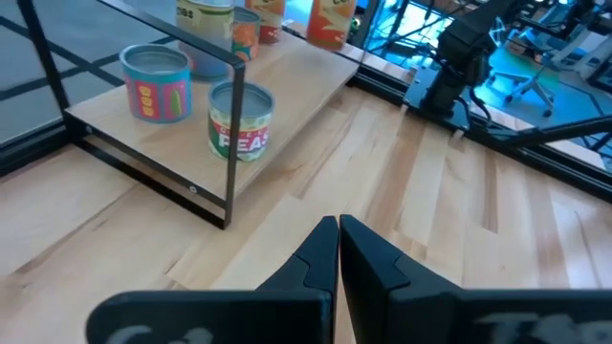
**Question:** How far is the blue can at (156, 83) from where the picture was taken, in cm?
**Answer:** approx. 29.9cm

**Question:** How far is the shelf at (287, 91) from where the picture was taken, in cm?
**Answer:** approx. 44.4cm

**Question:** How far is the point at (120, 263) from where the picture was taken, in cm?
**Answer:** approx. 26.4cm

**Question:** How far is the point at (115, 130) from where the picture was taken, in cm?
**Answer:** approx. 30.8cm

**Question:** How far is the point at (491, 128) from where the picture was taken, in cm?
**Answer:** approx. 57.3cm

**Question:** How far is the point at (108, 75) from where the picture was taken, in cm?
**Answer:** approx. 183.1cm

